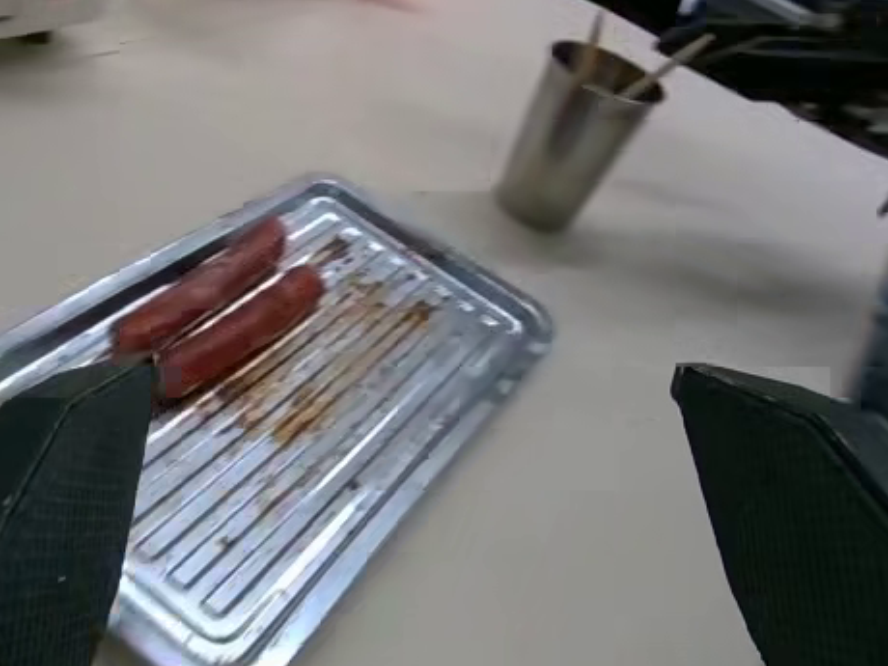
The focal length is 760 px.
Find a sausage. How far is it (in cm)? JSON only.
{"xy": [248, 257], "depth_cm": 30.3}
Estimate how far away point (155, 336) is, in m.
0.260
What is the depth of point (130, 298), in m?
0.280
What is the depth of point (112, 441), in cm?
8.4
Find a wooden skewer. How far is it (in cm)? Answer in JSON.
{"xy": [686, 55], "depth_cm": 35.0}
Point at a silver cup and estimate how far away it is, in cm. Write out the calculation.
Location: (574, 132)
Opposite edges: (506, 209), (619, 57)
Apparent size = sqrt((619 - 506)^2 + (209 - 57)^2) = 189 px
Real size: about 9.3 cm
Depth = focal length * real size / apparent size = 760 * 9.3 / 189 = 37.4 cm
